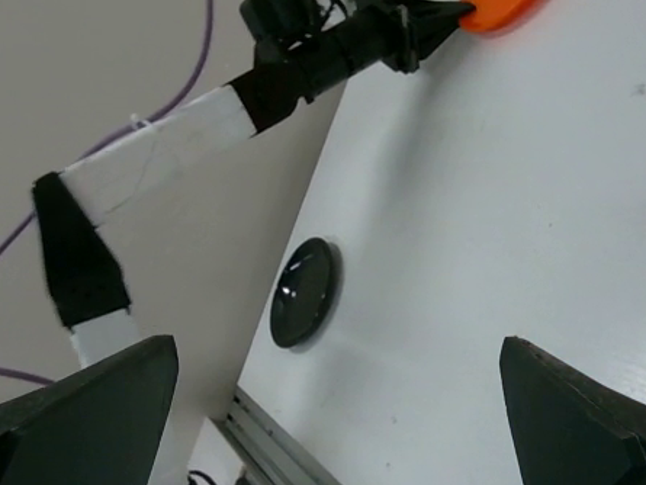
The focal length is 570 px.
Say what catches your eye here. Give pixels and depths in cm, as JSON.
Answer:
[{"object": "dark plate", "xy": [304, 295], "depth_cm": 74.8}]

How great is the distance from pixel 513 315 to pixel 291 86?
0.315 metres

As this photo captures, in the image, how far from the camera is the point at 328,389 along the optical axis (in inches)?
24.72

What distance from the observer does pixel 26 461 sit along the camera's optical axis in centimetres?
8.4

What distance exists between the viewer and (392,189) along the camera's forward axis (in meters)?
0.663

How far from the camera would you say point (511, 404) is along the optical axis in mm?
132

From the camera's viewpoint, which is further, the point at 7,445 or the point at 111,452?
the point at 111,452

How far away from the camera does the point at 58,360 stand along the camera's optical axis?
795 millimetres

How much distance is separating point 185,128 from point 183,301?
38.9 centimetres

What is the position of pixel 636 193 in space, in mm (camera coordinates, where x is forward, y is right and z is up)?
(373, 212, 33)

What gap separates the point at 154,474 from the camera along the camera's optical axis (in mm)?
554

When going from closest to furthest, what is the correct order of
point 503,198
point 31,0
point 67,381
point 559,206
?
point 67,381
point 559,206
point 503,198
point 31,0

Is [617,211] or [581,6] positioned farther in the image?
[581,6]

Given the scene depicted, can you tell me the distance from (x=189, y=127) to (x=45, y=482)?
0.487 m

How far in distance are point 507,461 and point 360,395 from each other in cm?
20.5

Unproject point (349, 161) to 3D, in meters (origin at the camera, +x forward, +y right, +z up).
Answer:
(0.793, 0.037, 0.110)

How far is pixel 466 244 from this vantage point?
51.0 centimetres

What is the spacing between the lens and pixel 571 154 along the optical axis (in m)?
0.439
